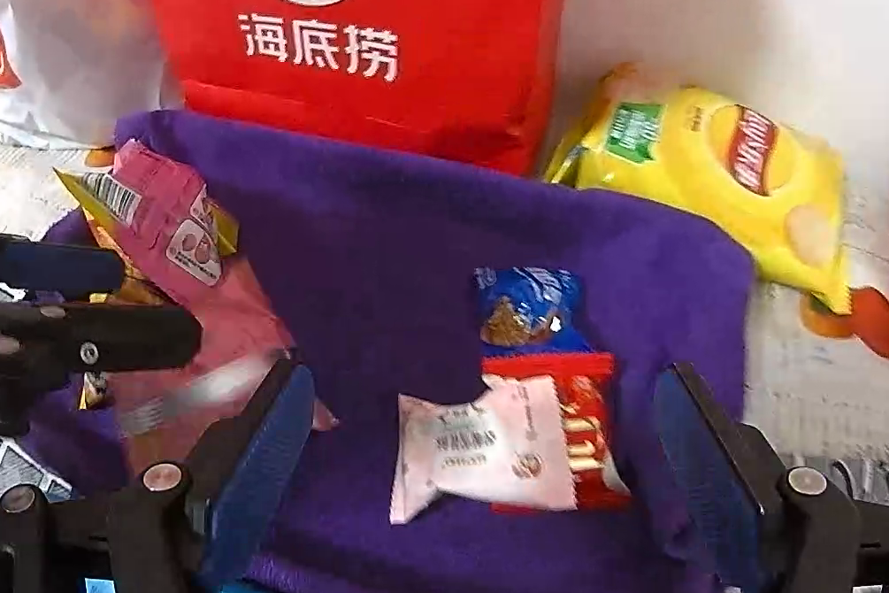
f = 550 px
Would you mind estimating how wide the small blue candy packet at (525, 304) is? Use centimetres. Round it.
The small blue candy packet at (525, 304): about 4 cm.

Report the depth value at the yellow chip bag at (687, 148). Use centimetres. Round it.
Close to 28 cm.

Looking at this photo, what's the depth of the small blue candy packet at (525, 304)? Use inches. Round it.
The small blue candy packet at (525, 304) sits about 10 in away.

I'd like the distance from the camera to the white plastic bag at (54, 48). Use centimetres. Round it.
I'd estimate 25 cm.

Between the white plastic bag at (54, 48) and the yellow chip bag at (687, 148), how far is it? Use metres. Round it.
Best guess: 0.38 m.

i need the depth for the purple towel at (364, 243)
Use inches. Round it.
Its depth is about 11 in.

